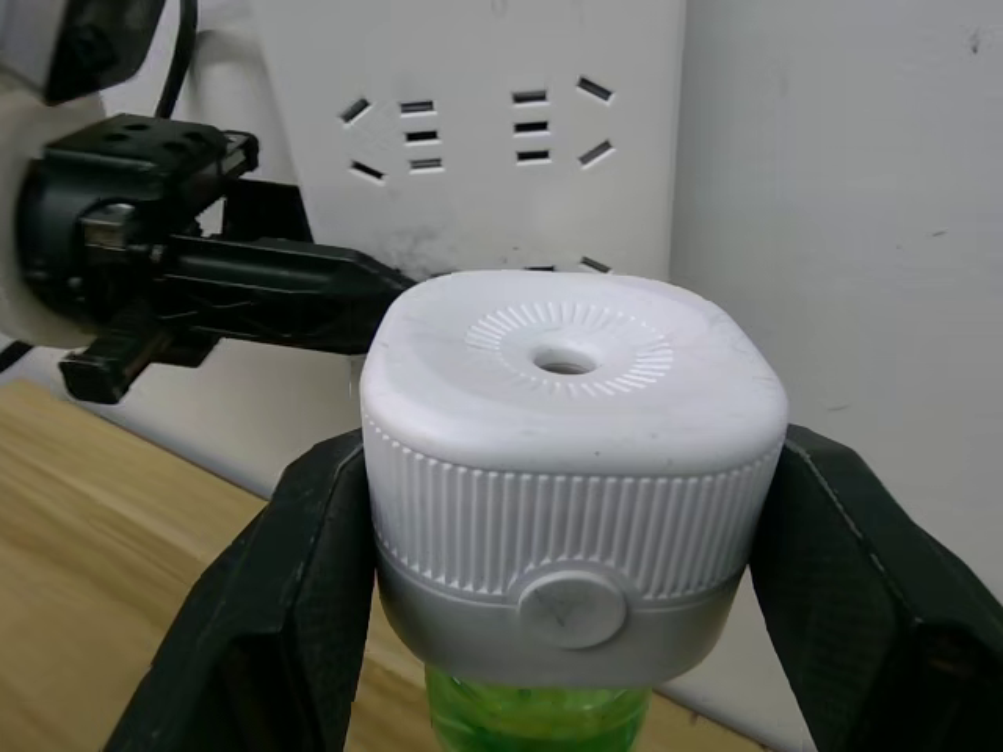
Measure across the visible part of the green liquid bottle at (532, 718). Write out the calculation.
Actual size ≈ 3.5 cm
Edge pixels: (432, 709), (639, 729)
Size in the image = sqrt((639 - 432)^2 + (729 - 709)^2) = 208 px
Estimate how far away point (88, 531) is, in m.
0.377
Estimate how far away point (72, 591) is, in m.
0.349
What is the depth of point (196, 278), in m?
0.132
